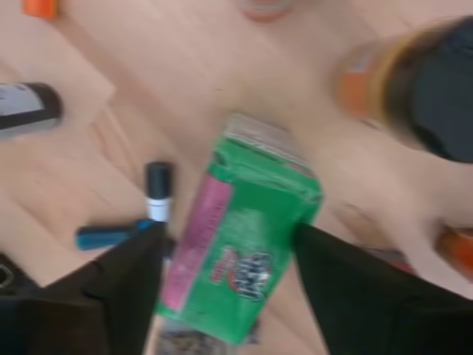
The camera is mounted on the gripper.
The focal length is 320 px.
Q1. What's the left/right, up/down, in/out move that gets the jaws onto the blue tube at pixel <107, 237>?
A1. 8.7cm to the left, 7.2cm down and 11.8cm forward

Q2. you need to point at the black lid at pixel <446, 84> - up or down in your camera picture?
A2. Up

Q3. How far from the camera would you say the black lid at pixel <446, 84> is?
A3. About 9.1cm

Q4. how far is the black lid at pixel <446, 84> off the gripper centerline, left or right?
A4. 5.8cm to the right

